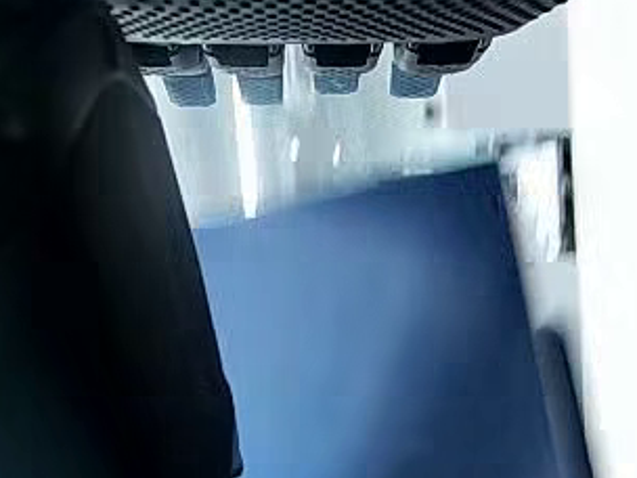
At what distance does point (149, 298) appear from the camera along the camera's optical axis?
0.057 metres

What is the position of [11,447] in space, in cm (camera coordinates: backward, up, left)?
(-5.2, -1.7, 2.5)

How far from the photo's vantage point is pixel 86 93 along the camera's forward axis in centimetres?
5.0

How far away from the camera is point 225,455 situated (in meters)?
0.076

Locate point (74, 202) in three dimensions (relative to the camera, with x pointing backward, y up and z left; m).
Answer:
(-0.049, 0.003, 0.019)

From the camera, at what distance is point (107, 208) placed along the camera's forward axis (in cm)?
5.2

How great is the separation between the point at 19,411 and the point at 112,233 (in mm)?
16

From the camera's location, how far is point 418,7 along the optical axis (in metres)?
0.068

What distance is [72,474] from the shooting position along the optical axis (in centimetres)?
5.4

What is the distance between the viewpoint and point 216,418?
0.231ft

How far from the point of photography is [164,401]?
6.0cm

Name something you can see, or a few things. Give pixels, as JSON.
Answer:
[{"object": "blue cover", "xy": [426, 439]}]
